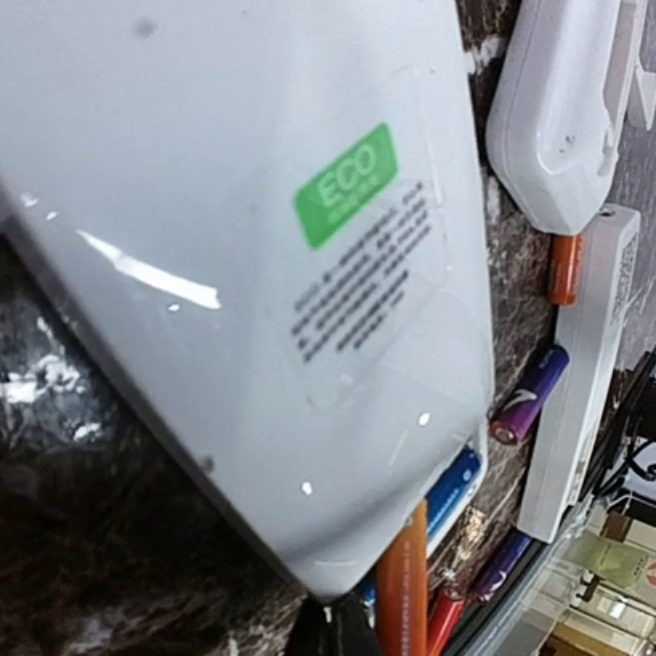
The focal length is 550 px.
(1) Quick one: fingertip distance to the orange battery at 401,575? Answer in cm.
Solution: About 1.5 cm.
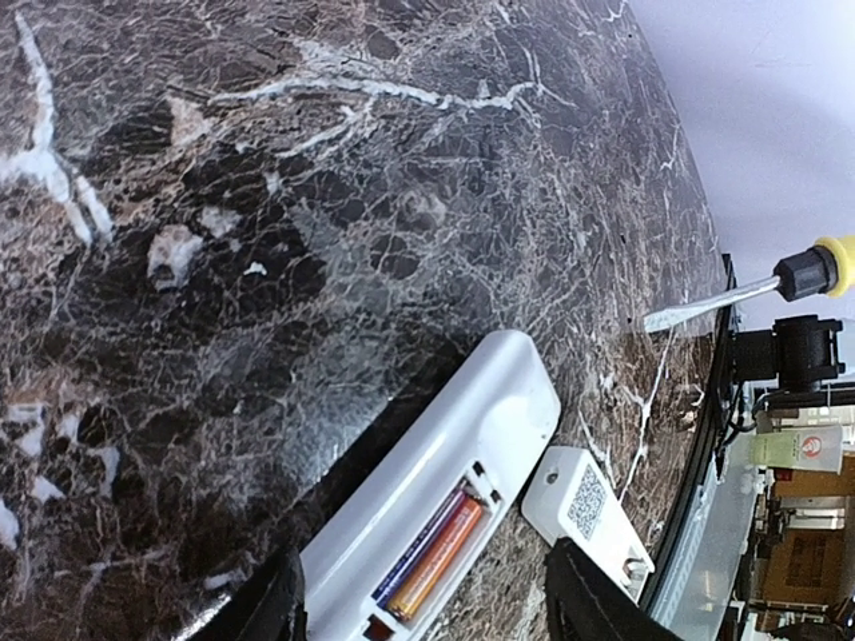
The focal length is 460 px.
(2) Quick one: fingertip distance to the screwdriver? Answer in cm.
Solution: About 13.5 cm.
